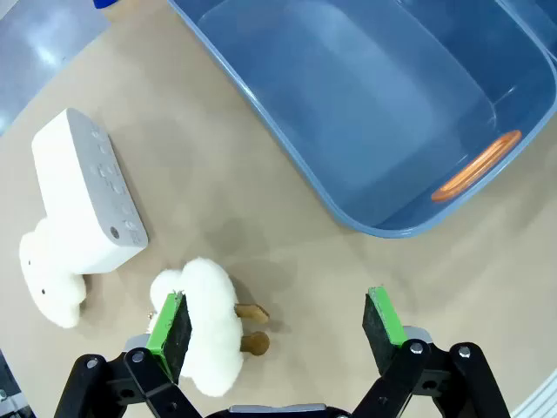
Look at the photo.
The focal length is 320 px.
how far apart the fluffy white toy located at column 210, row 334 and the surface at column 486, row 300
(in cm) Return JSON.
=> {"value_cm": 22.4}
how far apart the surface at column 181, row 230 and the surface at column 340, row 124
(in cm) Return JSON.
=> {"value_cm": 15.6}
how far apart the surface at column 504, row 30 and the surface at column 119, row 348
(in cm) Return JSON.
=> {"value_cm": 42.2}
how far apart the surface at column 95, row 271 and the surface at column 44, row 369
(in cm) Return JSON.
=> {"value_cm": 18.3}
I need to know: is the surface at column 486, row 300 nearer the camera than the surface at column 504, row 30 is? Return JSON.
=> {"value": false}
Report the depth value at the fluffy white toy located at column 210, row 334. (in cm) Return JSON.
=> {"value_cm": 20.1}
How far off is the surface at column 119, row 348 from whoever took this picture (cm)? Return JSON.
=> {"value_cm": 24.8}
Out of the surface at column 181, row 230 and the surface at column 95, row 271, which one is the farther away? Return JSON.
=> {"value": "surface at column 181, row 230"}
